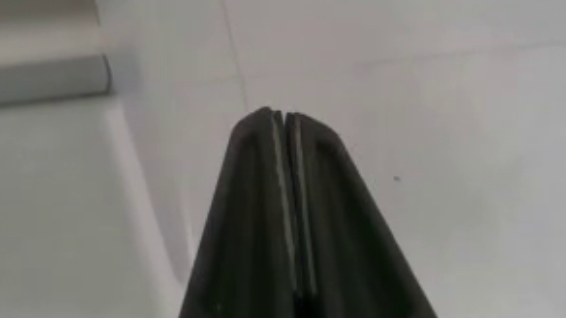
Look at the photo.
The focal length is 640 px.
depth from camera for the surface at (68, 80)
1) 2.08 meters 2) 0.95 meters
2)
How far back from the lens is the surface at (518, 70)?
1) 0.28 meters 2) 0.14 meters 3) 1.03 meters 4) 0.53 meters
3)
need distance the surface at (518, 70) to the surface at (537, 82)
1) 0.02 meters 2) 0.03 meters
2)
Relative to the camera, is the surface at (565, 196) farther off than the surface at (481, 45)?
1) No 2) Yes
1)
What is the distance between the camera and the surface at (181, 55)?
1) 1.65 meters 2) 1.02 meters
2)
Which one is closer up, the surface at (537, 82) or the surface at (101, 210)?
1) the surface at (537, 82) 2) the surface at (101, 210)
2)
